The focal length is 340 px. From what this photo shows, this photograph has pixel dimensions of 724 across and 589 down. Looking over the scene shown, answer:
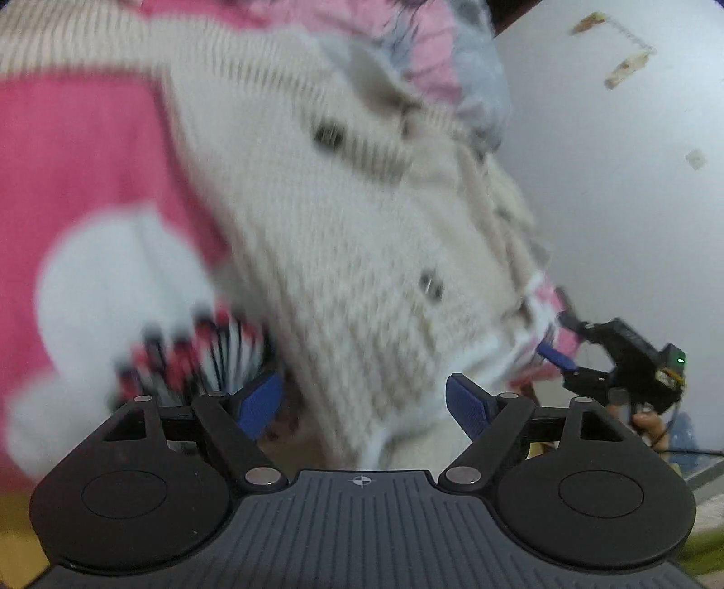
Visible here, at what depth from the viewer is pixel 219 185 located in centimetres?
18.6

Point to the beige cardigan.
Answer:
[362, 254]

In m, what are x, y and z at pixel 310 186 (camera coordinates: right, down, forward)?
(-0.044, -0.089, 0.259)

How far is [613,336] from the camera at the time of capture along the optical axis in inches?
11.54

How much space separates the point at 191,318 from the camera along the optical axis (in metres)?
0.147

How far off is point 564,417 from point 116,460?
0.119 meters

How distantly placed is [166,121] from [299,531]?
25.8 cm

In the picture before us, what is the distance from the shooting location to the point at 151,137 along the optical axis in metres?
0.177

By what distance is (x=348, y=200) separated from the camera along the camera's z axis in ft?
0.938

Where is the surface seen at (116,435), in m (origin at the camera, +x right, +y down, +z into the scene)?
(-0.069, 0.038, 0.070)

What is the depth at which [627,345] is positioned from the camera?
28.4cm

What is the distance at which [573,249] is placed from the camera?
1.365 meters

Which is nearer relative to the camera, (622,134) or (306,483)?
(306,483)

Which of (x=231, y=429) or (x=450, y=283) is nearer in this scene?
(x=231, y=429)

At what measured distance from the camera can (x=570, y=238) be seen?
137.3cm

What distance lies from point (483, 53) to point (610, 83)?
110.0 cm

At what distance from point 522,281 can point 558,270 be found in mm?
1169

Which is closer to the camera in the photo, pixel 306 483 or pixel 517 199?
pixel 306 483
